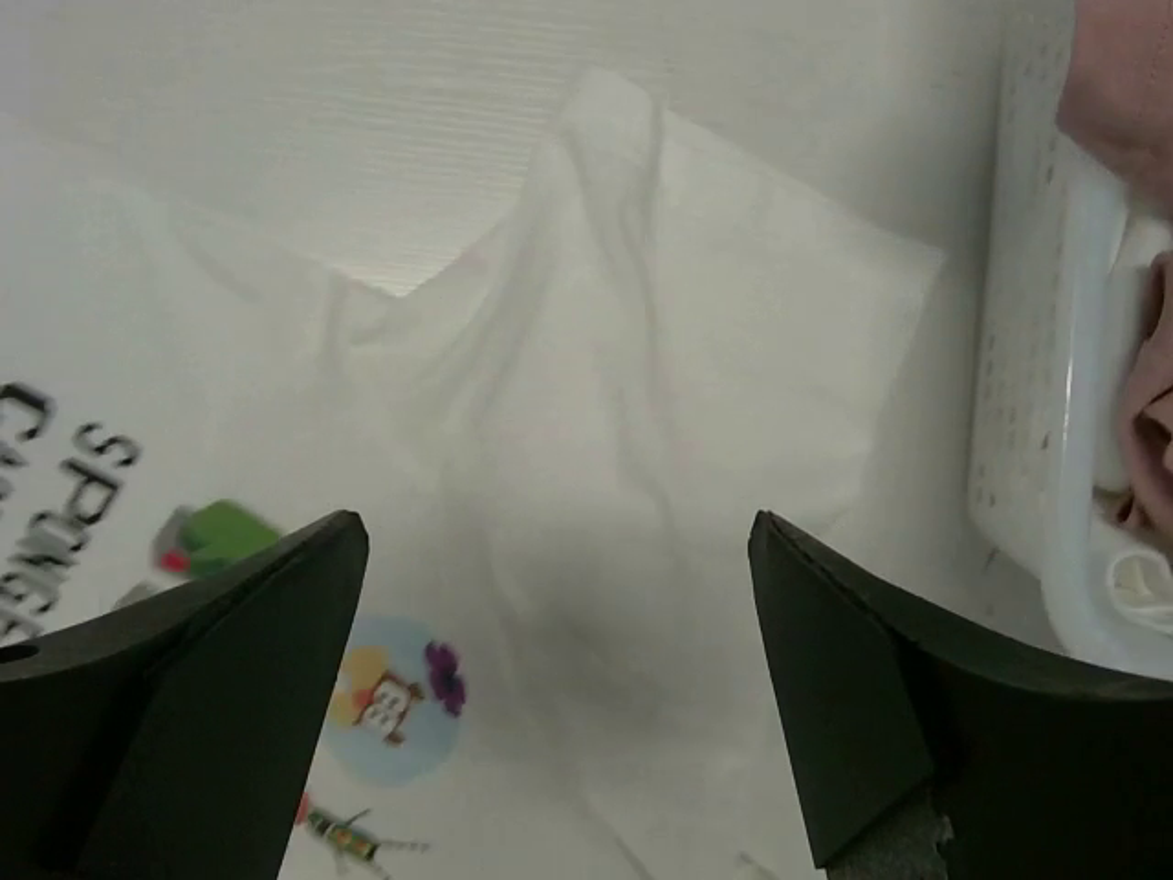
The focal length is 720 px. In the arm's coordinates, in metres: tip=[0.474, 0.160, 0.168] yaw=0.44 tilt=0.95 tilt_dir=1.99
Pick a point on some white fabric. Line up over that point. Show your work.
White fabric: at (556, 431)
Where the gripper would land: (561, 514)
Gap right in the image ≈ -0.003 m
Gap up in the image ≈ 0.034 m
Image right, in the arm's axes = (cos(yaw), sin(yaw)) = (cos(0.44), sin(0.44)) = (0.905, 0.426)
Image up, in the arm's axes = (-sin(yaw), cos(yaw)) = (-0.426, 0.905)
Move = gap right * image right + gap up * image up = -0.003 * (0.905, 0.426) + 0.034 * (-0.426, 0.905) = (-0.017, 0.029) m
Goal = tip + move = (0.474, 0.160) + (-0.017, 0.029) = (0.457, 0.189) m
Distance to move = sqrt((-0.017)^2 + 0.029^2) = 0.034 m
Lined up before the move (within 0.02 m)? 0.034 >= 0.02, so no
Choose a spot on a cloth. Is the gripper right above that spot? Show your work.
Cloth: at (1113, 105)
Where the gripper would land: (561, 514)
Gap right in the image ≈ 0.141 m
Gap up in the image ≈ 0.109 m
Image right, in the arm's axes = (cos(yaw), sin(yaw)) = (cos(0.44), sin(0.44)) = (0.905, 0.426)
Image up, in the arm's axes = (-sin(yaw), cos(yaw)) = (-0.426, 0.905)
Move = gap right * image right + gap up * image up = 0.141 * (0.905, 0.426) + 0.109 * (-0.426, 0.905) = (0.081, 0.159) m
Goal = tip + move = (0.474, 0.160) + (0.081, 0.159) = (0.555, 0.319) m
Distance to move = sqrt(0.081^2 + 0.159^2) = 0.178 m
Lined up (within 0.02 m)? 0.178 >= 0.02, so no
